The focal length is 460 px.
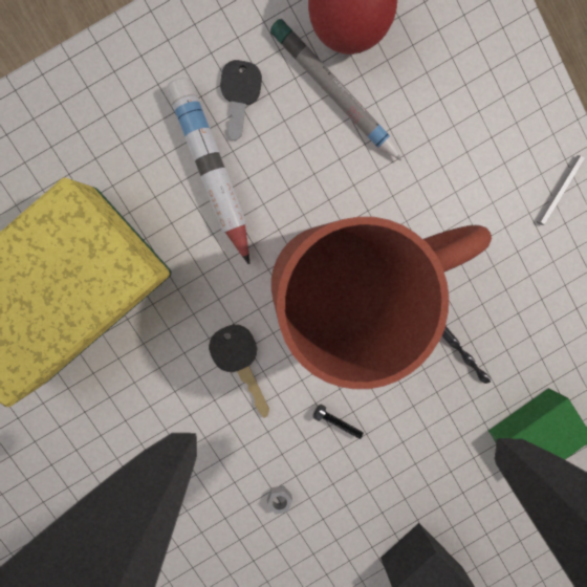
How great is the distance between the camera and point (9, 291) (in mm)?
206

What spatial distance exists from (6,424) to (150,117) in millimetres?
184

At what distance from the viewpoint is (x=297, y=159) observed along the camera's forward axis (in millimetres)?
248

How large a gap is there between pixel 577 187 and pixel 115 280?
0.26m

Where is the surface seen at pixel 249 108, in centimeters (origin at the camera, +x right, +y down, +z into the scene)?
(-2.3, -9.8, 24.3)

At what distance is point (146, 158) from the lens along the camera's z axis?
242mm

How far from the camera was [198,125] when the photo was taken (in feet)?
0.75

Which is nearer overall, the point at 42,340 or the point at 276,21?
the point at 42,340

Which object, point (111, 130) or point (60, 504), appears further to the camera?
point (60, 504)

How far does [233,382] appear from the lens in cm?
25.9

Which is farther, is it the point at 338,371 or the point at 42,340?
the point at 42,340

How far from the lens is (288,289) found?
0.25m

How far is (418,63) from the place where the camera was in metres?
0.25

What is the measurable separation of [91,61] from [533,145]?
0.24m

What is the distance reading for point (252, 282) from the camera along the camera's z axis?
0.831ft

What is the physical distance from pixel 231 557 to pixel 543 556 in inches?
7.66

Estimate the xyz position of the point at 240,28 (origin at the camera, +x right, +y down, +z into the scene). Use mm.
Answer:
(-28, -138, 238)
